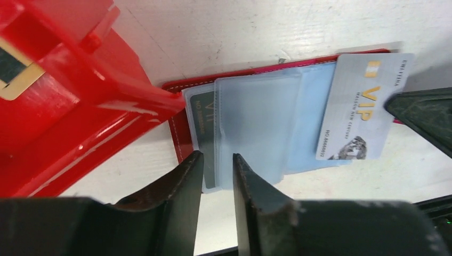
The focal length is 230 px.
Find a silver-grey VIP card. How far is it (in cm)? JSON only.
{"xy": [371, 74], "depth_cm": 16.2}
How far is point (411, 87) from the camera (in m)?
0.190
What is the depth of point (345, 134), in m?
0.185
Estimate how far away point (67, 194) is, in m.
0.171
